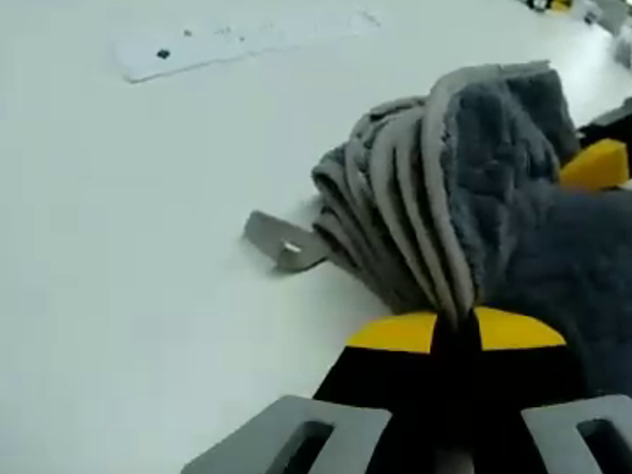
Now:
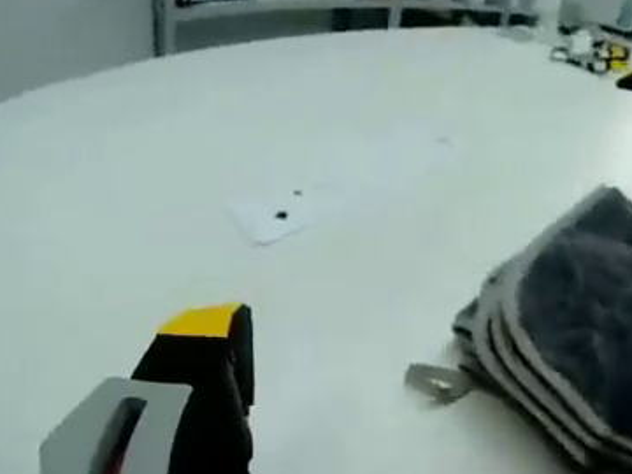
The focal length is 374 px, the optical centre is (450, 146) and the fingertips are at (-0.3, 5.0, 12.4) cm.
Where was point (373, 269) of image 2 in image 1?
[244, 114]
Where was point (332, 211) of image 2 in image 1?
[223, 58]
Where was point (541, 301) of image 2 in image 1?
[463, 141]
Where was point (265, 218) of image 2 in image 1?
[144, 55]
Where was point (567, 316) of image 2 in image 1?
[480, 177]
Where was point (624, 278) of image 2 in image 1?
[538, 167]
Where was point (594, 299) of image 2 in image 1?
[511, 171]
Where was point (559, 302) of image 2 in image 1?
[476, 155]
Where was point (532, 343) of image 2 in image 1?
[444, 185]
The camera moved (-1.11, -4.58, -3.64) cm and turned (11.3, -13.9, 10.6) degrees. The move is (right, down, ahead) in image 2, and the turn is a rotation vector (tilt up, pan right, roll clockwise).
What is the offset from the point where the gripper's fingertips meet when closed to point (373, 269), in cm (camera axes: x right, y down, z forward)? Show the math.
Match in image 1: (244, 114)
Lens distortion: too large to triangulate
Depth ≈ 24.7 cm
Right of the camera ≈ -5.4 cm
Down from the camera ≈ 8.6 cm
From the fingertips = (right, down, depth) − fingertips = (-5.4, 8.6, 24.7) − (-0.3, 5.0, 12.4) = (-5.1, 3.6, 12.3) cm
Would the fingertips close on that exact spot? no
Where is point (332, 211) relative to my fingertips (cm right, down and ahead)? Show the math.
Match in image 1: (223, 58)
Lens distortion: too large to triangulate
Depth ≈ 29.5 cm
Right of the camera ≈ -9.8 cm
Down from the camera ≈ 5.4 cm
From the fingertips = (right, down, depth) − fingertips = (-9.8, 5.4, 29.5) − (-0.3, 5.0, 12.4) = (-9.5, 0.4, 17.1) cm
Would the fingertips close on that exact spot? no
